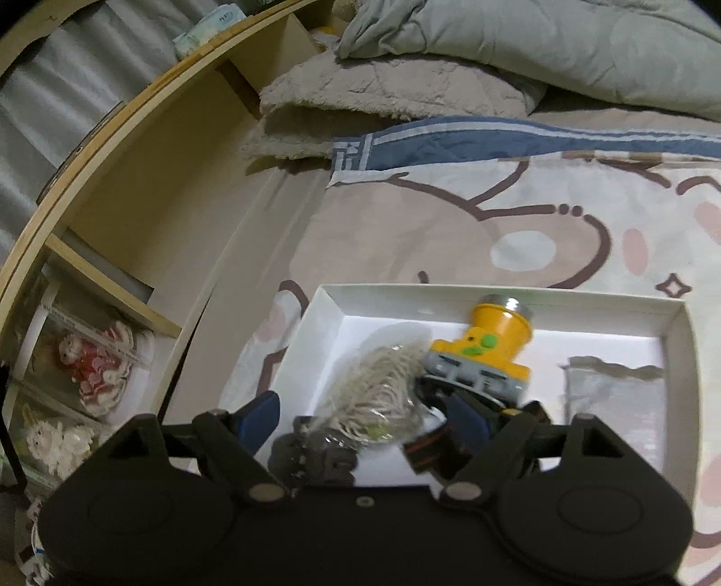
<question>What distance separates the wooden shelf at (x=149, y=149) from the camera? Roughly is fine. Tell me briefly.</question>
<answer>About 57 cm.</answer>
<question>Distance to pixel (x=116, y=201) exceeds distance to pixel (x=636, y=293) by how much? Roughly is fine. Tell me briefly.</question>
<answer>31 cm more distance.</answer>
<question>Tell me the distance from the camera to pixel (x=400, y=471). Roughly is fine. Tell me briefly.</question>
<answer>24 cm from the camera.</answer>
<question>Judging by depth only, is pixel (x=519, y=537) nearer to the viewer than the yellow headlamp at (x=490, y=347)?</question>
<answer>Yep.</answer>
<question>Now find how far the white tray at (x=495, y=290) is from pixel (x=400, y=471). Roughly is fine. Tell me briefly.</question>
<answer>Somewhere around 15 cm.</answer>
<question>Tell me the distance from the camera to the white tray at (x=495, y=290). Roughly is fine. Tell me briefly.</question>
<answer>Looks like 24 cm.</answer>
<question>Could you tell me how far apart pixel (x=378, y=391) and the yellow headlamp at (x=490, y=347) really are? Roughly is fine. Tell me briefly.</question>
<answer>Straight line: 9 cm.</answer>
